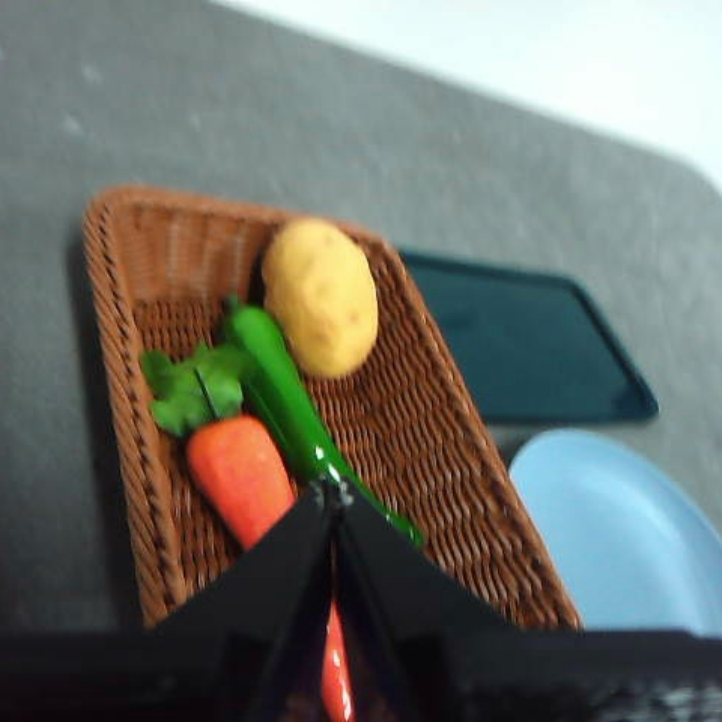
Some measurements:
Along the gripper's pointing direction, how far is the fingertip plane from the long green vegetable @ (286, 393)? A rough figure will do.
Answer:
8 inches
The long green vegetable @ (286, 393): left or right of the hand?
Answer:
left
